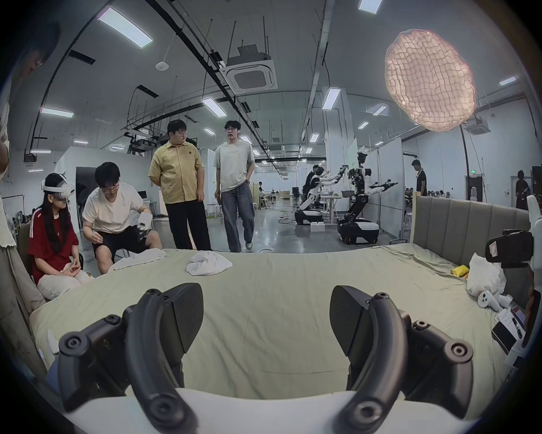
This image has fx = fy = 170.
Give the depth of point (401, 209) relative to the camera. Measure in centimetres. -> about 224.0 centimetres
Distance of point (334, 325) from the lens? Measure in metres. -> about 0.094 metres
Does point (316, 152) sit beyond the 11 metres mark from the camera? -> no
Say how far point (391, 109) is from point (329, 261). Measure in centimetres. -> about 790.7 centimetres
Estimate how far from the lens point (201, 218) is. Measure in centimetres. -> about 177.2 centimetres
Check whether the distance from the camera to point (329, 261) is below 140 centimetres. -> yes
